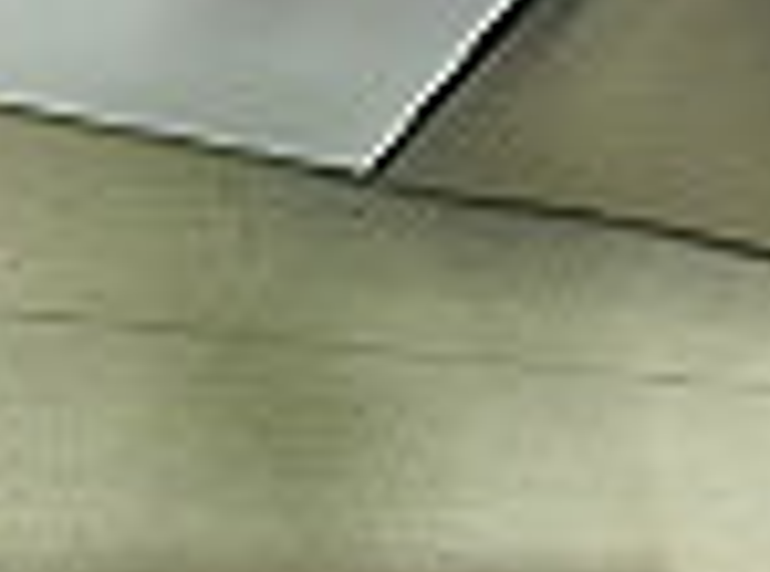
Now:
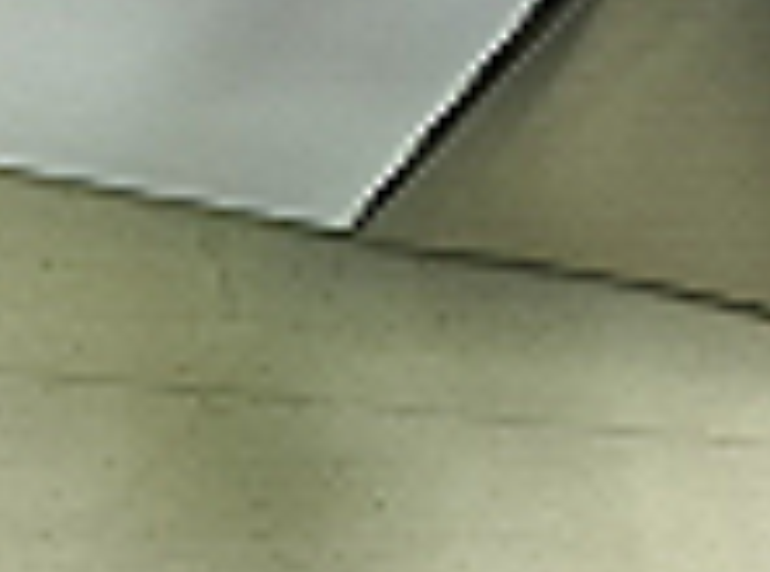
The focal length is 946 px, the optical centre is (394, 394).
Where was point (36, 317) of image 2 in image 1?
[58, 260]
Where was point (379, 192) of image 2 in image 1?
[400, 139]
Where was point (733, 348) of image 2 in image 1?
[752, 294]
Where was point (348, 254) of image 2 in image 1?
[368, 199]
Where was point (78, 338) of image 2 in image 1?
[99, 281]
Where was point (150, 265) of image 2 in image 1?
[170, 208]
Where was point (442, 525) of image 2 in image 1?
[461, 468]
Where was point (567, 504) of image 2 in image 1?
[584, 449]
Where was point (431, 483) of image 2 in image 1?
[451, 427]
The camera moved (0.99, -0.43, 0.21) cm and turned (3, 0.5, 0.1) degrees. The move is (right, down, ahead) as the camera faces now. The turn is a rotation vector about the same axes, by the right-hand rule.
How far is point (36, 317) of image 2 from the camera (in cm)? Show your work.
In image 1: (58, 260)
Lens distortion: small
Without the rotation = (58, 260) rotated by (-3, -0.5, -0.1) degrees = (51, 310)
Shift in x = 51 - 36 = 15 px
Pixels from centre = 51 - 394 = -343 px
Depth = (focal length * move right - pixels from centre * move ahead) / shift = (946 * 0.99 - (-343) * 0.21) / 15 = (936.54 - (-72.03)) / 15 = 1008.57 / 15 = 67.2 cm
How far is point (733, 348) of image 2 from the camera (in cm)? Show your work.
In image 1: (752, 294)
Lens distortion: small
Without the rotation = (752, 294) rotated by (-3, -0.5, -0.1) degrees = (741, 343)
Shift in x = 741 - 733 = 8 px, too small to triangulate
Depth ~ 100.1 cm
